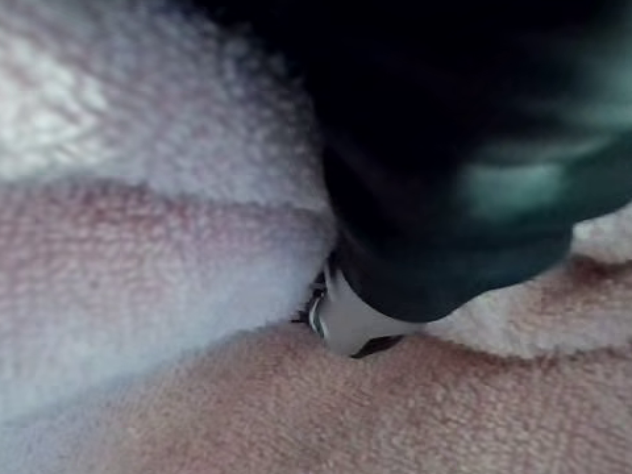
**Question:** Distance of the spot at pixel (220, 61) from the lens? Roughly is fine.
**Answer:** 6 cm

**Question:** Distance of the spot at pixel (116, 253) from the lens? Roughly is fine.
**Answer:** 6 cm

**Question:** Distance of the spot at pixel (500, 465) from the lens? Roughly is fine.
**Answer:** 8 cm

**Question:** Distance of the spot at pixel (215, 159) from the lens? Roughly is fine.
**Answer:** 6 cm

